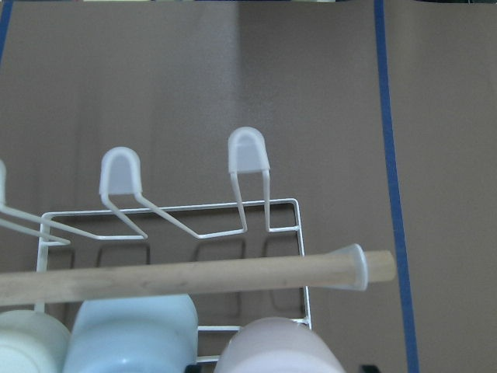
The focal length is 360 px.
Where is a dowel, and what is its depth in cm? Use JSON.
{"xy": [321, 270], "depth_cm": 15.1}
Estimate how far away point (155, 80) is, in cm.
36.8
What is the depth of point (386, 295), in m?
0.321
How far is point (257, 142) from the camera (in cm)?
18.6
